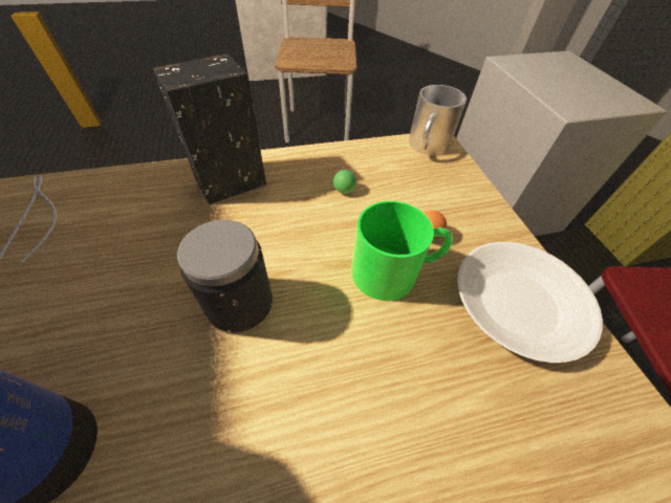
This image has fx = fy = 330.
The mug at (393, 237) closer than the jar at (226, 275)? No
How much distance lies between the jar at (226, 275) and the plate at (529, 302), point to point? 14.5 inches
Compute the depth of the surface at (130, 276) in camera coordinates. 16.6 inches
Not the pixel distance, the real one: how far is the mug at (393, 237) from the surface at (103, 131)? 94.6 inches
